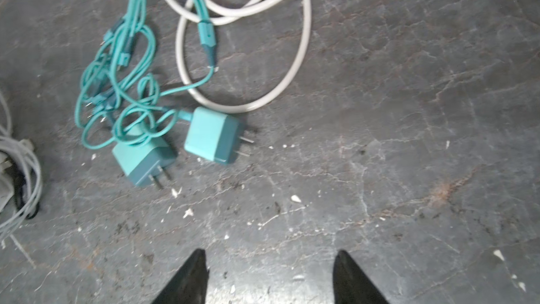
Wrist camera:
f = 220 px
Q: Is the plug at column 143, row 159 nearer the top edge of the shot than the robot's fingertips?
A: Yes.
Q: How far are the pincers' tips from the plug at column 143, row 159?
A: 174 millimetres.
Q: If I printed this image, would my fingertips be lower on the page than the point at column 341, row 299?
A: No.
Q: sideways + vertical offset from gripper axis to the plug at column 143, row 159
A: Left 120 millimetres / down 33 millimetres.
